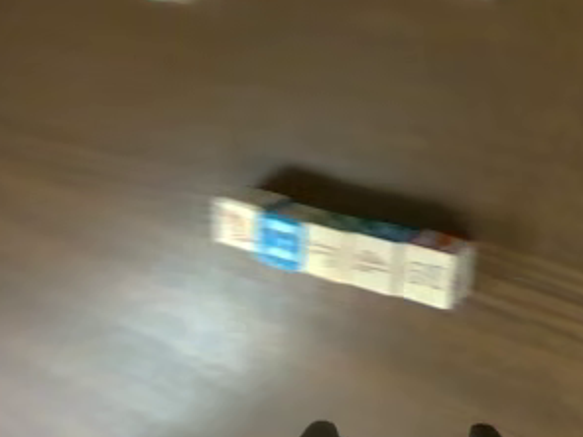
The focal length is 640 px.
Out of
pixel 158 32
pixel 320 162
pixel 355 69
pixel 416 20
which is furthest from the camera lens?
pixel 158 32

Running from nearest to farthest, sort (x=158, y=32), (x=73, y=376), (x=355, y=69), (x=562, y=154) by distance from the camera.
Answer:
(x=562, y=154)
(x=355, y=69)
(x=158, y=32)
(x=73, y=376)

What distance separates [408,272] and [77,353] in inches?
13.54

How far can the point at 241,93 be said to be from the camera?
403 mm

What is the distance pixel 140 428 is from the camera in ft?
1.769

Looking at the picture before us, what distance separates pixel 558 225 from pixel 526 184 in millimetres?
26

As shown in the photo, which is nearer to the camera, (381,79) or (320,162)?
(381,79)

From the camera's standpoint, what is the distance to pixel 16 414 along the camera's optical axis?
64.3cm

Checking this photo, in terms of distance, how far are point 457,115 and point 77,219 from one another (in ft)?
1.055

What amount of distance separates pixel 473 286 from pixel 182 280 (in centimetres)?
21.9

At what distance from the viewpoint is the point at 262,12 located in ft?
1.249

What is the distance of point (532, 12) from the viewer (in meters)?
0.290

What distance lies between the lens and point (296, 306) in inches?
16.35

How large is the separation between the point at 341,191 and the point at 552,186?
0.124m

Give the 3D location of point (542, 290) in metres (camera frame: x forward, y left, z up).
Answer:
(0.316, -0.130, -0.037)

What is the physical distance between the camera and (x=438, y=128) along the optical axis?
331 millimetres

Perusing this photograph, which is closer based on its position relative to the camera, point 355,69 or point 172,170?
point 355,69

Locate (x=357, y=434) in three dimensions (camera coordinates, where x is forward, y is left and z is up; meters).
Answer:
(0.409, -0.043, -0.139)

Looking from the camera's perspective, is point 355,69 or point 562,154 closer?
point 562,154

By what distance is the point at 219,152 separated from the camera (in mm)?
425

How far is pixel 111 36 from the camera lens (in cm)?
45.8

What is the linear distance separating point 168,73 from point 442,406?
273mm

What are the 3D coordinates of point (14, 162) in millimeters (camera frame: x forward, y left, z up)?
(552, 216, 45)
